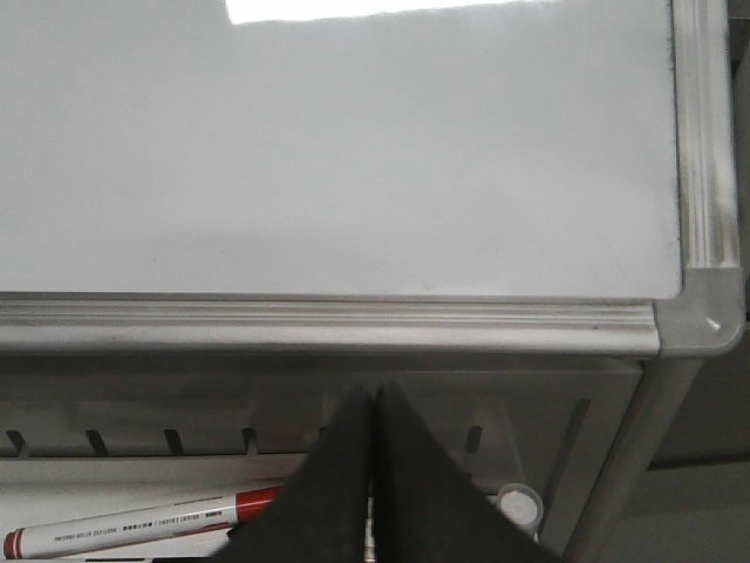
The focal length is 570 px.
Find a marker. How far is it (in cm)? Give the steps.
Position in the image: (193, 516)
Edges: (140, 511), (145, 541)
Apparent span = sqrt((145 - 140)^2 + (541 - 511)^2) = 30 px
Physical span: about 1.4 cm
Depth = focal length * physical span / apparent span = 570 * 1.4 / 30 = 26.6 cm
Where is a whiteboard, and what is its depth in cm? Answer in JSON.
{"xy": [466, 151], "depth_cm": 19.9}
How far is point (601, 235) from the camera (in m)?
0.197
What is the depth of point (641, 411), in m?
0.263
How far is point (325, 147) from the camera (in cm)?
19.8
